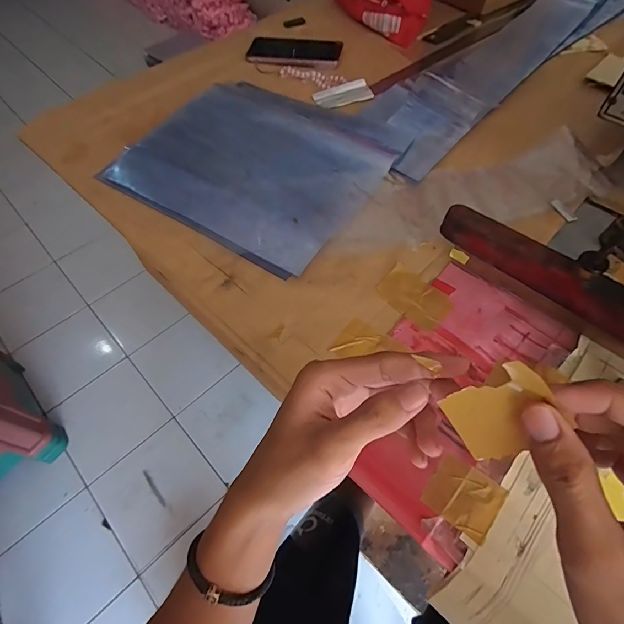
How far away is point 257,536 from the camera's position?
24.1 cm

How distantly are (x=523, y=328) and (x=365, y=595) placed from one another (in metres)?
0.917

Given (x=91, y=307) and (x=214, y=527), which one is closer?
(x=214, y=527)

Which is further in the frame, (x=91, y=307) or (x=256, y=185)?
(x=91, y=307)

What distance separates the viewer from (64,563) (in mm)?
1003

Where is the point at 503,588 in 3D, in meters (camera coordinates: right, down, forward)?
(0.135, 0.196, 0.269)

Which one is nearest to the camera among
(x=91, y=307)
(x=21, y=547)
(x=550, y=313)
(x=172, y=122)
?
(x=550, y=313)

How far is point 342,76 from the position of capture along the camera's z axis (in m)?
0.617

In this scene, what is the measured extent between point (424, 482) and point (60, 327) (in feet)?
4.817

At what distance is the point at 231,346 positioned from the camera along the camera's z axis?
380mm

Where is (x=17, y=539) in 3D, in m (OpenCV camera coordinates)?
(-0.803, 0.619, 1.036)

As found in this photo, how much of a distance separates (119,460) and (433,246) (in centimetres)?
114.7

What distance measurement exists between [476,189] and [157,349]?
1.177 meters

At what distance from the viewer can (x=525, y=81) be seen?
59.5cm

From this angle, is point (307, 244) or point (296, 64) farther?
point (296, 64)

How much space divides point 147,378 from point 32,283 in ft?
2.174

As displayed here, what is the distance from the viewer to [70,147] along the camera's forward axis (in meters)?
0.536

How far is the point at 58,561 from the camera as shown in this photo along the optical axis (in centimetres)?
100.6

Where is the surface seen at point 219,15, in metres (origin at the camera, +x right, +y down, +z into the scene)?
(-0.509, -1.627, 2.083)

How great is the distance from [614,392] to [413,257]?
294 millimetres

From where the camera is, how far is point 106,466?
3.747ft

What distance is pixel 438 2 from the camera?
2.464ft

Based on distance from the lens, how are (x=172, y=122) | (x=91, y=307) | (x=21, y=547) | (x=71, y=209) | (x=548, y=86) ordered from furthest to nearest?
1. (x=71, y=209)
2. (x=91, y=307)
3. (x=21, y=547)
4. (x=548, y=86)
5. (x=172, y=122)
